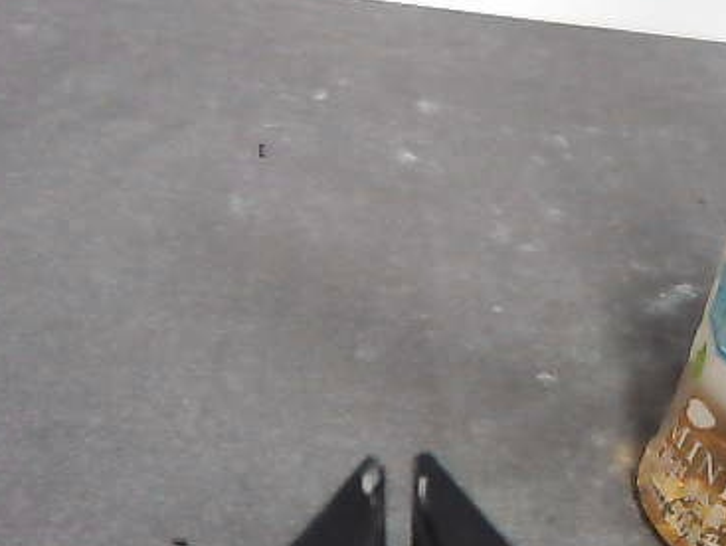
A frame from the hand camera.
Operator: distance from camera to the surface at x=169, y=153?
[A] 34.0 inches [B] 17.6 inches
Robot: [B]
Operator: Looking at this photo, what's the depth of the surface at x=438, y=537?
[A] 2.2 inches [B] 3.8 inches [C] 6.5 inches
Robot: [B]
Operator: What margin of depth does the surface at x=505, y=244 have over the surface at x=481, y=457?
[A] 8.1 inches [B] 4.6 inches
Robot: [B]
Operator: How far back from the lens is the surface at x=82, y=493?
[A] 10.5 inches [B] 16.6 inches [C] 6.7 inches
Robot: [A]
Operator: In three-dimensional space, how far apart are the surface at x=438, y=537 and the surface at x=505, y=244?
[A] 12.8 inches [B] 7.0 inches [C] 23.4 inches
Robot: [A]
Operator: How far into the scene is the surface at x=570, y=503, counting from the camera?
[A] 18.7 inches [B] 11.2 inches [C] 4.0 inches [D] 6.7 inches
Robot: [B]
Operator: Check whether the distance from the camera to the surface at x=418, y=410 is below 7.4 inches.
[A] Yes [B] No
Robot: [B]
